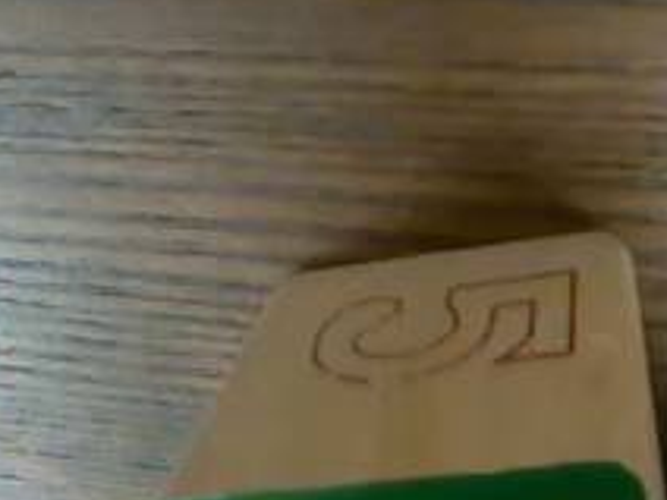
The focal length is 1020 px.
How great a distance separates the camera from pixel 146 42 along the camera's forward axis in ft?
0.273

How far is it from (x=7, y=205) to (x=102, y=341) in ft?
0.049

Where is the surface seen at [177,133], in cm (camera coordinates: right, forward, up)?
(-1.3, 8.6, 1.0)

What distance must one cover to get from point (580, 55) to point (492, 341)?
2.3 cm

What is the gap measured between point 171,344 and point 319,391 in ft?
0.089

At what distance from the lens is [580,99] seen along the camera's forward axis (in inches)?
3.04

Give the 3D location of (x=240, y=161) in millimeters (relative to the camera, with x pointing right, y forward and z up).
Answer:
(-7, 86, 7)

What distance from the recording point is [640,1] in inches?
2.88

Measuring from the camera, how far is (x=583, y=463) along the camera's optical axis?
59 mm

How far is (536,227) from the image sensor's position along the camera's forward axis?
0.082 m

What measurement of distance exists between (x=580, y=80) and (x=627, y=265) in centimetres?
1.5

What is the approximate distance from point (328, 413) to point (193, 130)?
0.029 metres

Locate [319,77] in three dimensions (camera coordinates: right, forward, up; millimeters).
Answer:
(-1, 81, 14)

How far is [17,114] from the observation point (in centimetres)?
8.8

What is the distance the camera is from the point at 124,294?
0.308 ft

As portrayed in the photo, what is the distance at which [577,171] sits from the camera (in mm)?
80

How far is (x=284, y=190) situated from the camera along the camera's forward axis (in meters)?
0.086

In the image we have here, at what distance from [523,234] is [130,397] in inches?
1.62
